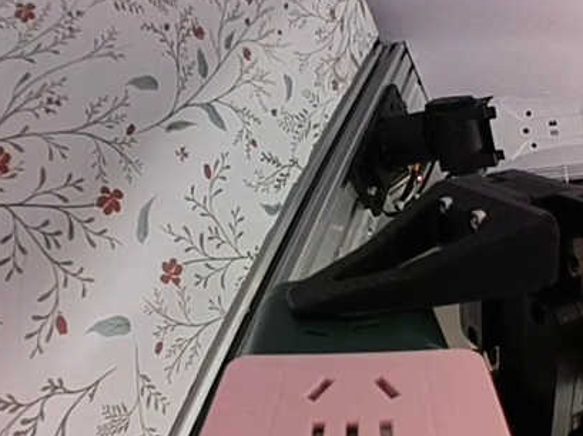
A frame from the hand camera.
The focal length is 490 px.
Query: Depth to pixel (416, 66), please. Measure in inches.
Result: 28.6 inches
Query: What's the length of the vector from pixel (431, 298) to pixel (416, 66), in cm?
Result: 67.0 centimeters
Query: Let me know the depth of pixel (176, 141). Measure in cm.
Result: 32.4 centimeters
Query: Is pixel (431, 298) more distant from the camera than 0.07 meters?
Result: Yes
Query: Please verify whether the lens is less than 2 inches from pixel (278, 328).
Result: No
